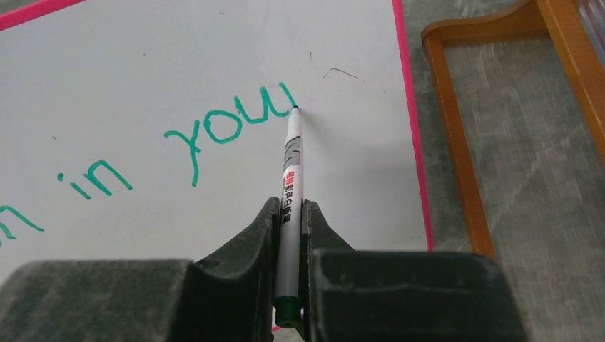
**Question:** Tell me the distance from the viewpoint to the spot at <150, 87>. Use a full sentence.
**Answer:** Looking through the camera, the spot at <150, 87> is about 17.0 cm away.

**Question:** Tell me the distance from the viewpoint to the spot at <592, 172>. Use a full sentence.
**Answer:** Looking through the camera, the spot at <592, 172> is about 35.6 cm away.

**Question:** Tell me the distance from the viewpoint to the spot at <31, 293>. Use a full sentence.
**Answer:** Looking through the camera, the spot at <31, 293> is about 3.2 cm away.

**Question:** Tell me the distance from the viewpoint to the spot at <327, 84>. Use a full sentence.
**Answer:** Looking through the camera, the spot at <327, 84> is about 19.2 cm away.

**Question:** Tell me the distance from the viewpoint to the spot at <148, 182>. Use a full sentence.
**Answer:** Looking through the camera, the spot at <148, 182> is about 19.7 cm away.

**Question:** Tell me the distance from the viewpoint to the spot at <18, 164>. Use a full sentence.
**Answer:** Looking through the camera, the spot at <18, 164> is about 17.3 cm away.

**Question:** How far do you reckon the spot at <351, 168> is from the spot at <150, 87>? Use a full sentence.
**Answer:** In the real scene, the spot at <351, 168> and the spot at <150, 87> are separated by 13.9 cm, point to point.

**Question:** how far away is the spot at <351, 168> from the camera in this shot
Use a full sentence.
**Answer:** The camera sees the spot at <351, 168> at a depth of 22.8 cm.

